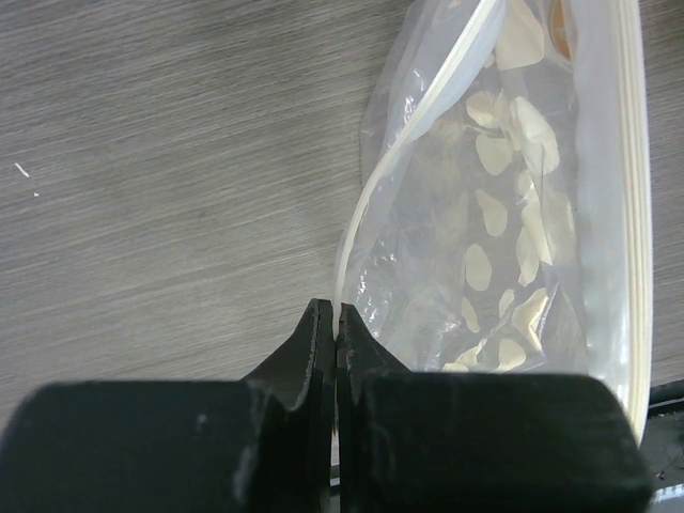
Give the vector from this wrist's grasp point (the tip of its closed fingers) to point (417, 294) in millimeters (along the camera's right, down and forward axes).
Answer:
(62, 10, 181)

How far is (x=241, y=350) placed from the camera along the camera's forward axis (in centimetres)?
34.9

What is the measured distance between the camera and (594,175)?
0.901ft

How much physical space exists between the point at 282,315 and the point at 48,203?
0.609 ft

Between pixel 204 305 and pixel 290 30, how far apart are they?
8.16 inches

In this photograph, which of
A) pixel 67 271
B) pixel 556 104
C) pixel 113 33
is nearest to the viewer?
pixel 113 33

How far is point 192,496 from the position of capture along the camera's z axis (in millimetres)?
29

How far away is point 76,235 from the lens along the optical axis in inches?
11.87

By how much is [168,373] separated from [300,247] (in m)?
0.16

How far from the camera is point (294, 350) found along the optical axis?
97 millimetres

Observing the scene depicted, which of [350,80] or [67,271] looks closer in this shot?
[350,80]

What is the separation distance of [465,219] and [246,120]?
0.17 meters

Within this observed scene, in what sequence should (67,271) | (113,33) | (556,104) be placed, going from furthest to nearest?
(67,271) > (556,104) > (113,33)

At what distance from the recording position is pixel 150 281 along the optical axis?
319 millimetres

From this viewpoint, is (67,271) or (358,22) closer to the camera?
(358,22)

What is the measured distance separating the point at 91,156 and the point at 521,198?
0.996 ft

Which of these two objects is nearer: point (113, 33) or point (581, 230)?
point (113, 33)

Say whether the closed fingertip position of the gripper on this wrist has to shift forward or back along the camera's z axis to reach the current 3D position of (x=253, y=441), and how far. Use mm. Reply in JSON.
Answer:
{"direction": "back", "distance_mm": 118}

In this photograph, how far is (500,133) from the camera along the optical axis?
291mm

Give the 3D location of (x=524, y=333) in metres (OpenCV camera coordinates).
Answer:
(0.148, 0.061, 0.341)

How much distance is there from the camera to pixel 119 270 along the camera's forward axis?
0.31 m

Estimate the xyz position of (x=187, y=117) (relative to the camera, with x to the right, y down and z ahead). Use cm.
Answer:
(-10.3, -9.4, 27.7)

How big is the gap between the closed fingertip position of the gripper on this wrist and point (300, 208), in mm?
170

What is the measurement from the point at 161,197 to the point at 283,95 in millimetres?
111

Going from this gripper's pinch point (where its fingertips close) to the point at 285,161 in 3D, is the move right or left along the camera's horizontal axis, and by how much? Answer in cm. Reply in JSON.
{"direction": "left", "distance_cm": 3.7}

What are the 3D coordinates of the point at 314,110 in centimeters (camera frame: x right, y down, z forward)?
(-1.9, -10.0, 28.3)

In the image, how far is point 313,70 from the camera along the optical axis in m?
0.27
